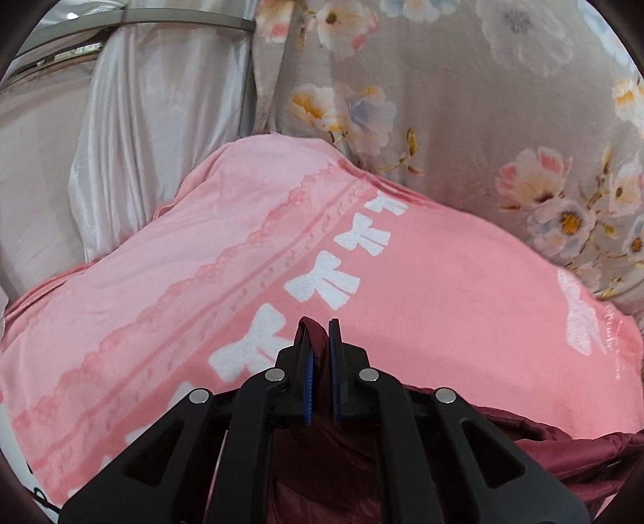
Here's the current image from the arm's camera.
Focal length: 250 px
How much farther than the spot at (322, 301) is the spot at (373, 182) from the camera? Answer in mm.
Depth difference is 259mm.
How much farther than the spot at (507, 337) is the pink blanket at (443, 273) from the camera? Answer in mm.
Depth difference is 101mm.
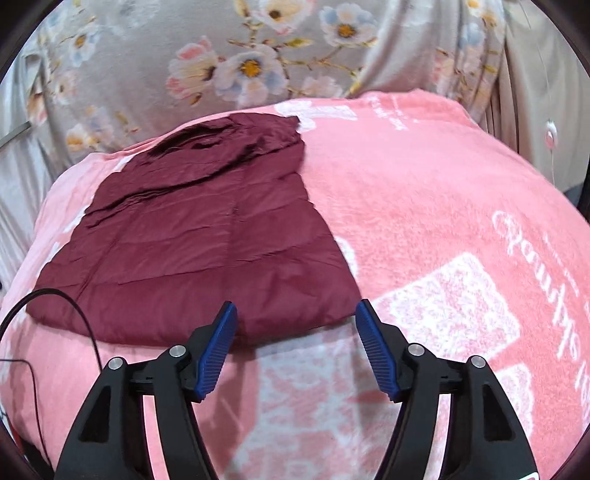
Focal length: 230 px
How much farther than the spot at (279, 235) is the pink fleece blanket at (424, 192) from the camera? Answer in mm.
Depth difference is 50mm.
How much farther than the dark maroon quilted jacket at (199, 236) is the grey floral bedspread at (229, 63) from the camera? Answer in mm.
Depth difference is 278mm.
